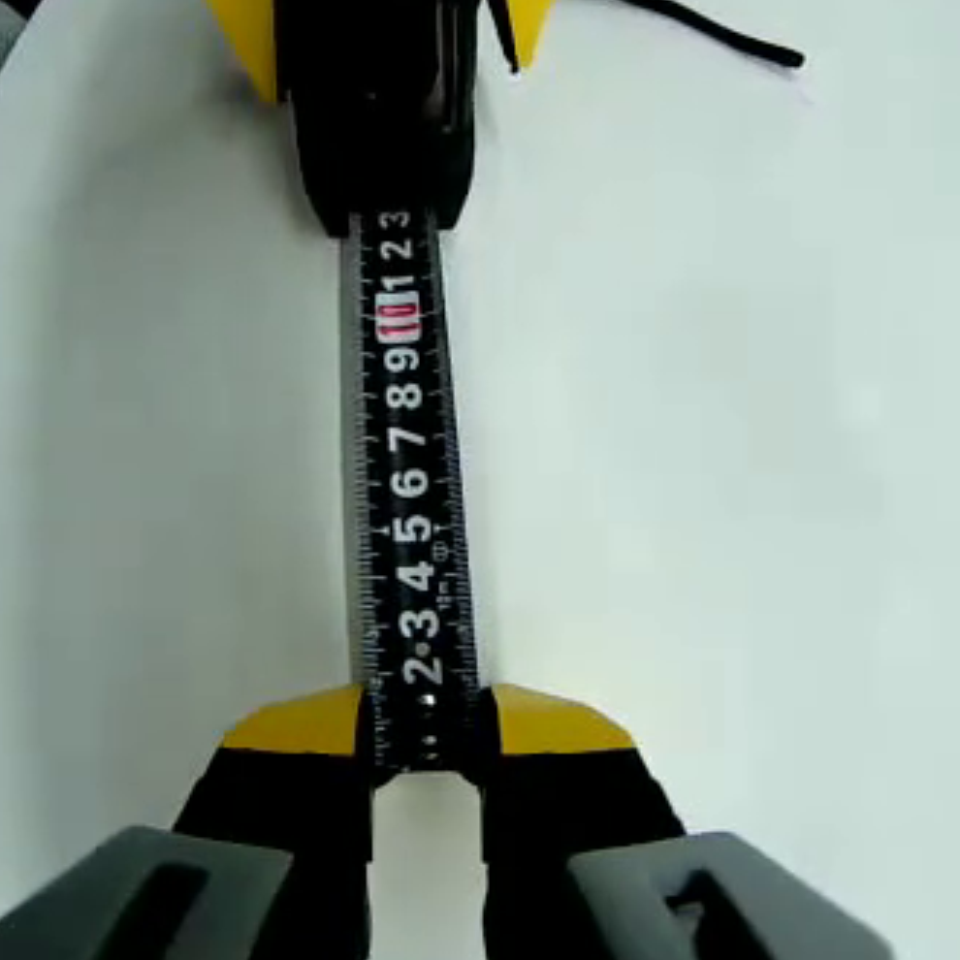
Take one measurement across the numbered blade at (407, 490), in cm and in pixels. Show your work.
Real size ≈ 2.3 cm
Edge pixels: (354, 495), (462, 486)
Apparent size = √((462 - 354)² + (495 - 486)²) = 108 px
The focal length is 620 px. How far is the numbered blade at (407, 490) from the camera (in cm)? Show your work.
Distance = focal length × real size / apparent size = 620 × 2.3 / 108 = 13.2 cm
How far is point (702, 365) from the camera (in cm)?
15.2
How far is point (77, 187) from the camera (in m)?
0.175
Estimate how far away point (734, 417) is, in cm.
14.7
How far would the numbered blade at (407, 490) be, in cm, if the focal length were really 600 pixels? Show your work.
Distance = focal length × real size / apparent size = 600 × 2.3 / 108 = 12.8 cm
